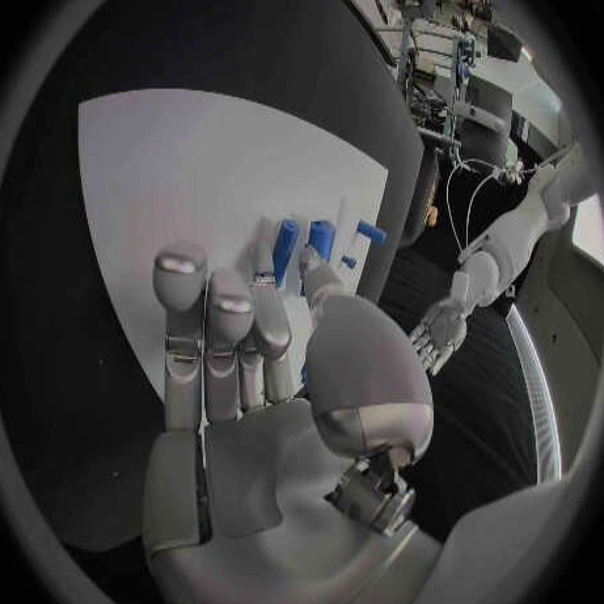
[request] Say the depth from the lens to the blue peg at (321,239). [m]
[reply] Maybe 0.154 meters.
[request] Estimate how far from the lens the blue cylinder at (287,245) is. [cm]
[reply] 14.3 centimeters.
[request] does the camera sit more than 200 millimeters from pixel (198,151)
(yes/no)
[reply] no
